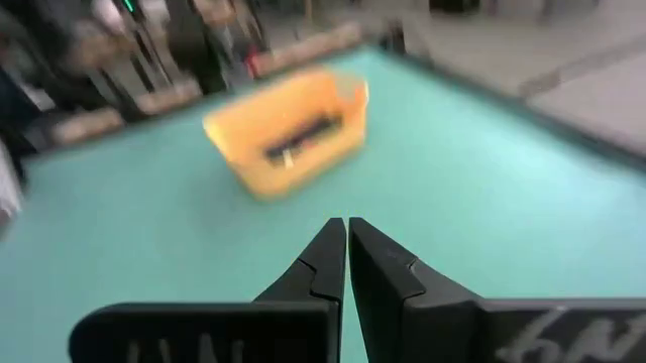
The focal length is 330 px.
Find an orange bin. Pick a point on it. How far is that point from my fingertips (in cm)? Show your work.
Where the fingertips would meet: pixel (353, 233), depth ≈ 10.9 cm
Orange bin: pixel (260, 121), depth ≈ 47.5 cm
Forward = object depth − fingertip depth = 47.5 − 10.9 = 36.6 cm
Right of the fingertips ≈ -9.9 cm
Down from the fingertips ≈ -10.1 cm
Straight-line distance = √(forward² + right² + down²) = √(36.6² + (-9.9)² + (-10.1)²) = 39.2 cm
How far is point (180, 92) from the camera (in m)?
0.586
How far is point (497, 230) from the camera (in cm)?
29.1
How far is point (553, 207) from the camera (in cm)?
29.9
